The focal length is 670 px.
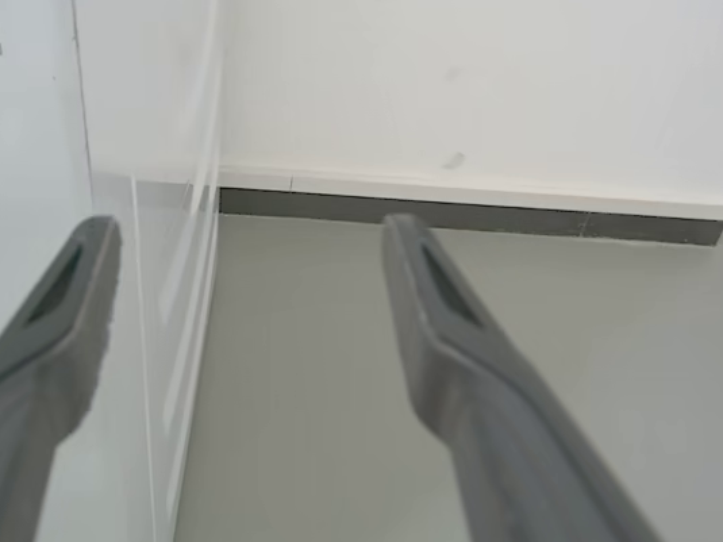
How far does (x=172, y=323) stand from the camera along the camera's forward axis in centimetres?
43.3

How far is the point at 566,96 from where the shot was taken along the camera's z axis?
2.805ft

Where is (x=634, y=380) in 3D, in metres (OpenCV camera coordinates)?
(0.289, 0.115, 0.796)

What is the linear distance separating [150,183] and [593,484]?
262 mm

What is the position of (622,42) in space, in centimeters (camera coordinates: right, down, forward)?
(30.2, -26.8, 81.7)

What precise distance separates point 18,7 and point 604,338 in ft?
2.584

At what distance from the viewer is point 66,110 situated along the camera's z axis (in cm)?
18.1

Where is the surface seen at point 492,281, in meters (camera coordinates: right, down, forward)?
(0.161, 0.011, 0.892)

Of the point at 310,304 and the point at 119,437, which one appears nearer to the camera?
the point at 119,437

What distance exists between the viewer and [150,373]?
1.140 feet

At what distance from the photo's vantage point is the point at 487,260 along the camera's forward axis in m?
0.928

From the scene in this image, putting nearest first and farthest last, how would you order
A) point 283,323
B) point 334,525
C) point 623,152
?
point 334,525 < point 283,323 < point 623,152

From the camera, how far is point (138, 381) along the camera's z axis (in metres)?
0.316

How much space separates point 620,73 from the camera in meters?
0.841

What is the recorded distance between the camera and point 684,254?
3.268 ft

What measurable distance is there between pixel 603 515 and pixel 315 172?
0.851 metres

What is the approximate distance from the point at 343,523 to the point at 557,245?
52.6 cm

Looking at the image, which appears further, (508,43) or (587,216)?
(587,216)

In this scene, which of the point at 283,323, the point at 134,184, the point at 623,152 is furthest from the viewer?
the point at 623,152

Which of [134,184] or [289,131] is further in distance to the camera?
[289,131]

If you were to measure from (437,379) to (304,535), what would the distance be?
0.546 meters

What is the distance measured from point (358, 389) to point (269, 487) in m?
0.148

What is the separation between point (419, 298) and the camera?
3.88 inches
